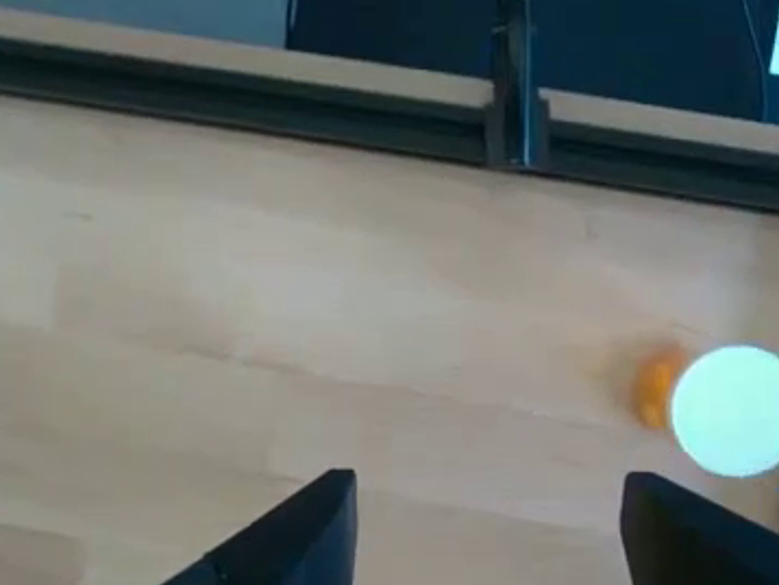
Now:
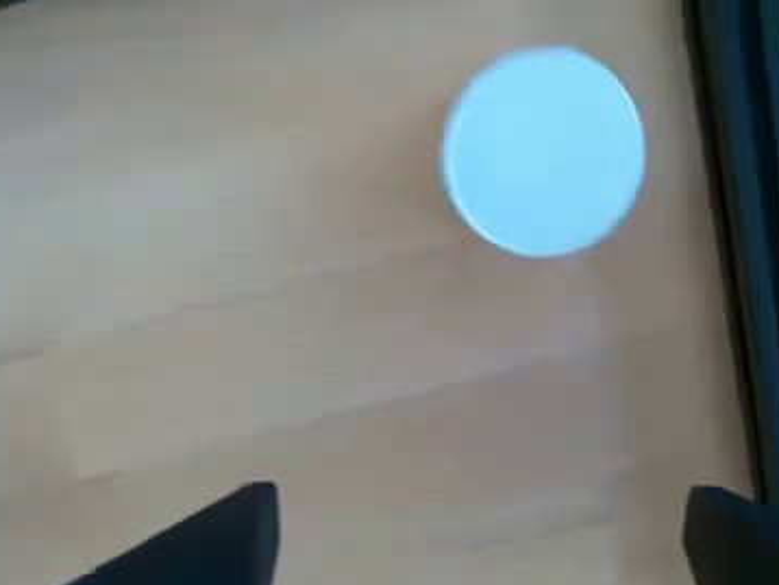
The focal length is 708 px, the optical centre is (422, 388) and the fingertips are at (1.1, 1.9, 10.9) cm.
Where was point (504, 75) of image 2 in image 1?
[731, 355]
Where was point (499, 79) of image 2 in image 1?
[726, 355]
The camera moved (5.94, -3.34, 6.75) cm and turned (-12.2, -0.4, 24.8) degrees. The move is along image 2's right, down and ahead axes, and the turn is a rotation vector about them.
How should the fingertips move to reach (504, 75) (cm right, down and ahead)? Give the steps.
Match in image 1: (731, 355)
Lens distortion: small
With the camera's turn undone = (731, 355) rotated by (12.2, 0.4, -24.8) degrees = (675, 67)
Shift in x = 675 - 504 = 171 px
Pixels from centre = 675 - 422 = 253 px
Depth = (focal length · move right - pixels from centre · move ahead) / shift = (708 · 5.94 - 253 · 6.75) / 171 = (4205.52 - 1707.75) / 171 = 2497.77 / 171 = 14.6 cm
Right of the camera = (x - centre x) · depth / focal length = (504 - 422) · 14.6 / 708 = 1.7 cm
Down from the camera = (y - centre y) · depth / focal length = (75 - 388) · 14.6 / 708 = -6.5 cm
From the fingertips = (right, down, depth) - fingertips = (1.7, -6.5, 14.6) - (1.1, 1.9, 10.9) = (0.6, -8.4, 3.7) cm
Between the fingers? no
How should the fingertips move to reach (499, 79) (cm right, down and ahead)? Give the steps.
Match in image 1: (726, 355)
Lens distortion: small
With the camera's turn undone = (726, 355) rotated by (12.2, 0.4, -24.8) degrees = (670, 69)
Shift in x = 670 - 499 = 171 px
Pixels from centre = 670 - 422 = 248 px
Depth = (focal length · move right - pixels from centre · move ahead) / shift = (708 · 5.94 - 248 · 6.75) / 171 = (4205.52 - 1674) / 171 = 2531.52 / 171 = 14.8 cm
Right of the camera = (x - centre x) · depth / focal length = (499 - 422) · 14.8 / 708 = 1.6 cm
Down from the camera = (y - centre y) · depth / focal length = (79 - 388) · 14.8 / 708 = -6.5 cm
From the fingertips = (right, down, depth) - fingertips = (1.6, -6.5, 14.8) - (1.1, 1.9, 10.9) = (0.5, -8.4, 3.9) cm
Between the fingers? no
